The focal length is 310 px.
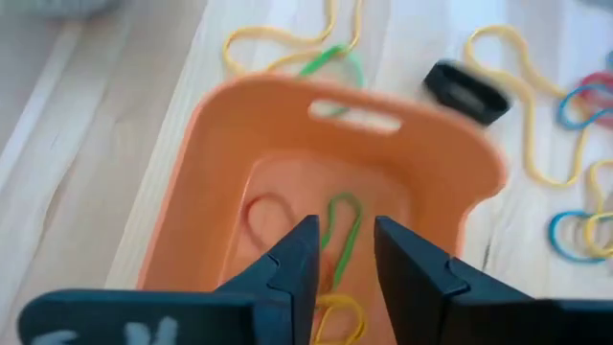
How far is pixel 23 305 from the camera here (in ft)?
0.605

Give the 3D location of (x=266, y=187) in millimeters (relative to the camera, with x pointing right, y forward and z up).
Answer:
(-28, 207, -8)

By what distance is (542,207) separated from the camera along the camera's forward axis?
8.60 inches

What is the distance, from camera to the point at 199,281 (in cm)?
17.9

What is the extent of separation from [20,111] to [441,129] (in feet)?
0.892

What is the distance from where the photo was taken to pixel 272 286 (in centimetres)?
6.0

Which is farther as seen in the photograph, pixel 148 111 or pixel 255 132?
pixel 148 111

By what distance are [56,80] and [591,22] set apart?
16.50 inches

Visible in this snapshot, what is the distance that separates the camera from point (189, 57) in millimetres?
227

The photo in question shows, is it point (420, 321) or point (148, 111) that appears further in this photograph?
point (148, 111)

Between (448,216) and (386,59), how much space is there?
0.131 meters

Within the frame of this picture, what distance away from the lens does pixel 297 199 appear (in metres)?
0.207

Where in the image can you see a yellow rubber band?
(335, 316)

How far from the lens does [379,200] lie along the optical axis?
210 mm

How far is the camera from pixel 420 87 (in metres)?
0.234

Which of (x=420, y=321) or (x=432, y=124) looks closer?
(x=420, y=321)

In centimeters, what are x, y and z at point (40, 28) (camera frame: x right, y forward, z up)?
(-19.6, 22.5, 10.8)

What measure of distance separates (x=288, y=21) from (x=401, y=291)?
0.223m
